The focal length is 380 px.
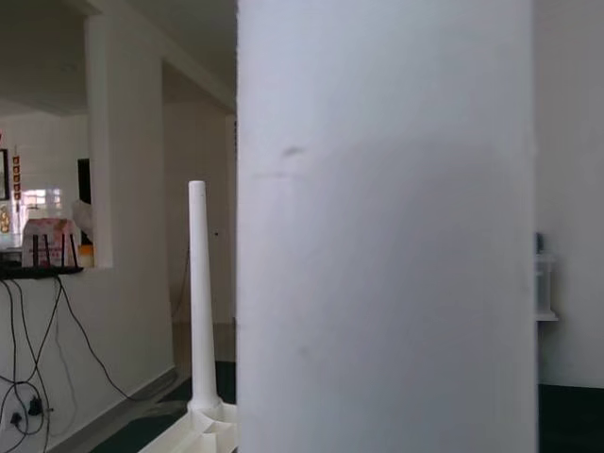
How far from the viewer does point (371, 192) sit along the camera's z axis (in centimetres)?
13.4

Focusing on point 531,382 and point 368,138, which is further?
point 368,138

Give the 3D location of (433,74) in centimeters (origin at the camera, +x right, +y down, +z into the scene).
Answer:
(4.6, -5.3, 13.2)

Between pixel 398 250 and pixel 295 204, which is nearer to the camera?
pixel 398 250

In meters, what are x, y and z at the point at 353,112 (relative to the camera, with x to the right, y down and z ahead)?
(0.019, -0.041, 0.137)

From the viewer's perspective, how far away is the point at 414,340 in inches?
3.59

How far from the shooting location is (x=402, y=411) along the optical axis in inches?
5.07

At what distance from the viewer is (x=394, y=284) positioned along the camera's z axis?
0.091m

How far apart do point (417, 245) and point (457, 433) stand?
0.146 ft

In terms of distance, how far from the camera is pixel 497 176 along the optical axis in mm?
91

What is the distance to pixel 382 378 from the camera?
0.432 feet

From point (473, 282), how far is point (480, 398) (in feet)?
0.090

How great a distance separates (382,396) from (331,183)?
0.250 feet

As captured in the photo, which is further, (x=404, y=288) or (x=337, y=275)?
(x=337, y=275)

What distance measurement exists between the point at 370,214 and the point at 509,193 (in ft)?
0.165

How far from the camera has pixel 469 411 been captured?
0.090 m

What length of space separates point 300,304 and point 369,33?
3.98 inches

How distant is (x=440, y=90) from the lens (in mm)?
133

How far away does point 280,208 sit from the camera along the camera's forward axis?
14.2cm

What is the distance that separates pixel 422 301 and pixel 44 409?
5.342 ft

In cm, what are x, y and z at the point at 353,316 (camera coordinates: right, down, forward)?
(1.8, 3.1, 13.3)
